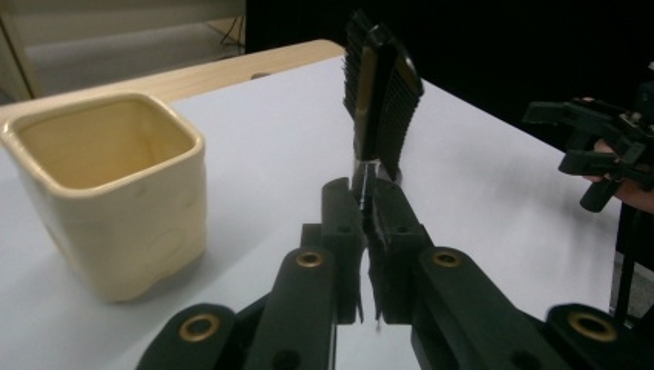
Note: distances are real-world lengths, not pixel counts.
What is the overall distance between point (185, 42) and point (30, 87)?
722 mm

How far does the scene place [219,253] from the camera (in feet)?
0.888

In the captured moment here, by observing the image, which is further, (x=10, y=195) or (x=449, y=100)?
(x=449, y=100)

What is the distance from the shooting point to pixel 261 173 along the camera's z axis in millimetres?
350

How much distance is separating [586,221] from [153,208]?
48.9 cm

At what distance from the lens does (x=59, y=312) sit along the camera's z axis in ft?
0.700

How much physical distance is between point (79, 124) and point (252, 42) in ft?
4.514

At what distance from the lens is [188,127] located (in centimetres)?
20.5

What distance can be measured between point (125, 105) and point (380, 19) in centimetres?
113.8

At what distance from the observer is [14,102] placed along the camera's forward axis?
120.8cm

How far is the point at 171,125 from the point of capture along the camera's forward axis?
21.4 cm

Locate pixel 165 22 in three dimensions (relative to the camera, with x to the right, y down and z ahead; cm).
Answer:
(-72.1, -72.6, 147.9)

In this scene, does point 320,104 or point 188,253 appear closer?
point 188,253

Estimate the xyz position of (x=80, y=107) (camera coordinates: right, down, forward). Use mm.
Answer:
(-148, -47, 199)

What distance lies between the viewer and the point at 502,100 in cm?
93.5

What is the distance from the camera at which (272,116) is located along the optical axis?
428 mm

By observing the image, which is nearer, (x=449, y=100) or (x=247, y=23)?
(x=449, y=100)

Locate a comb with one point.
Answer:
(378, 93)
